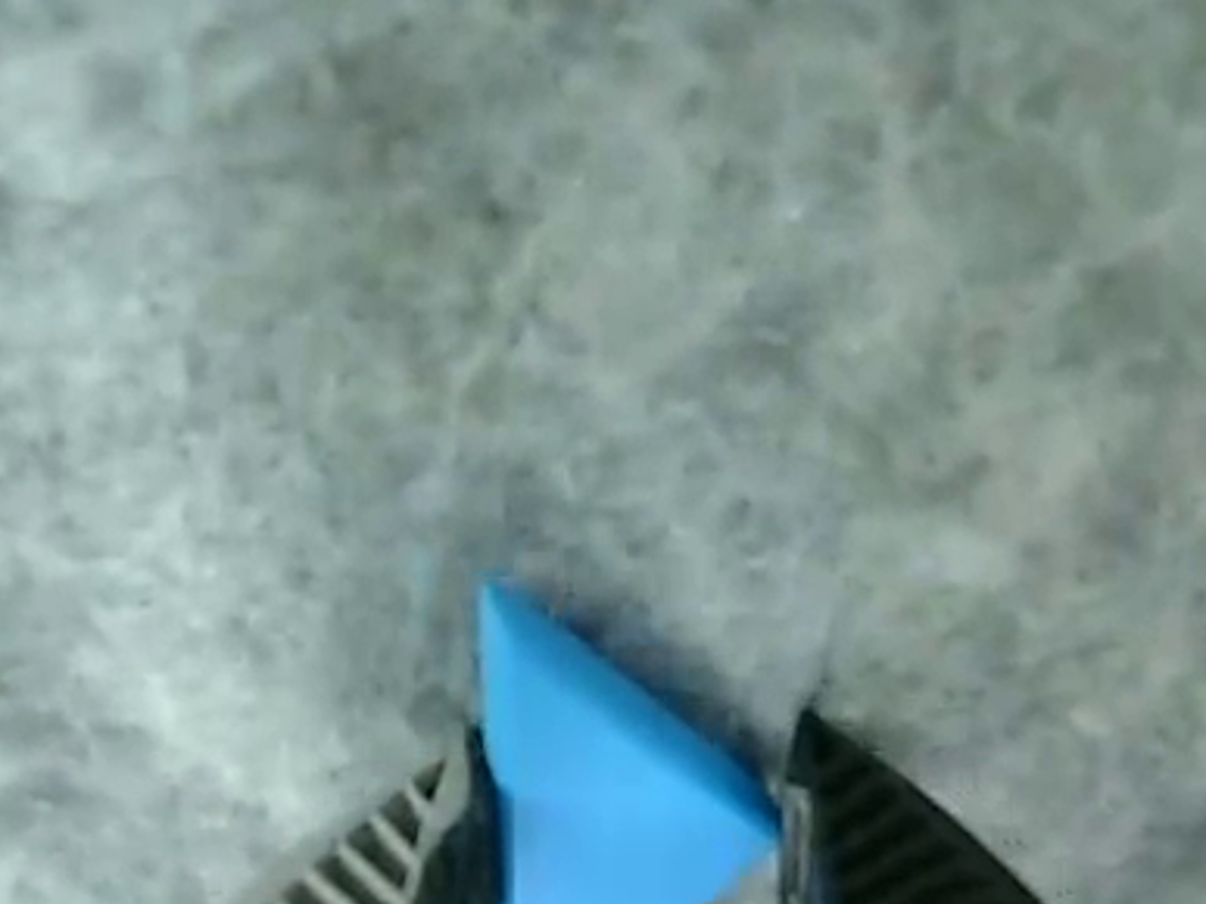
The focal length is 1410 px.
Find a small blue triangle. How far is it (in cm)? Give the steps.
Pixel: (599, 805)
Edge pixels: (503, 818), (777, 805)
Size in the image = sqrt((777 - 503)**2 + (818 - 805)**2) = 274 px
Physical size ~ 2.2 cm
Distance = focal length * physical size / size in the image = 1410 * 2.2 / 274 = 11.3 cm
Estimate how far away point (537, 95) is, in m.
0.087
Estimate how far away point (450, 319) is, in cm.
9.5
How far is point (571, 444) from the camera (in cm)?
10.1
